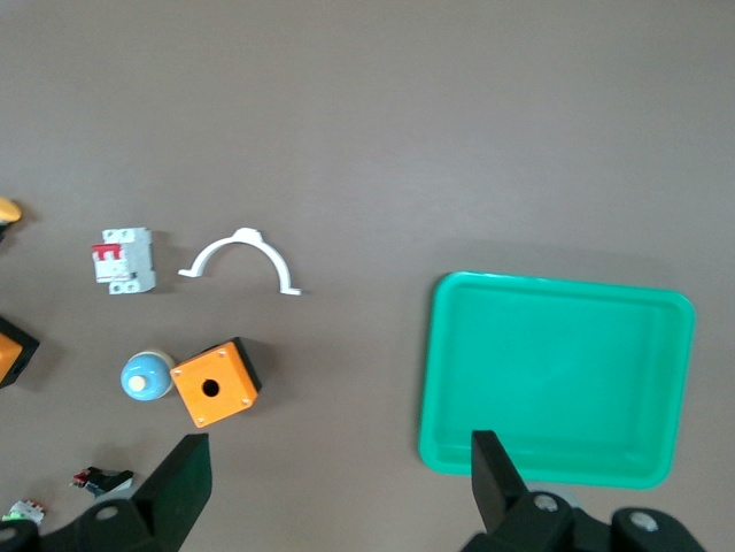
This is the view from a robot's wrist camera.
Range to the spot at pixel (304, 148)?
557 mm

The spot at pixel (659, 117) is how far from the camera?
557 mm

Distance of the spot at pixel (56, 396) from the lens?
586 mm

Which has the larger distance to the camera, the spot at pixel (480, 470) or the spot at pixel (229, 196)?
the spot at pixel (229, 196)

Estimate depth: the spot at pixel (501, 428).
595 mm

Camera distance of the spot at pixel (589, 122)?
557 mm

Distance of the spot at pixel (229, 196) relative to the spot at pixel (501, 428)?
470 mm

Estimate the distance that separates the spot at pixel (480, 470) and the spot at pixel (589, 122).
550 mm

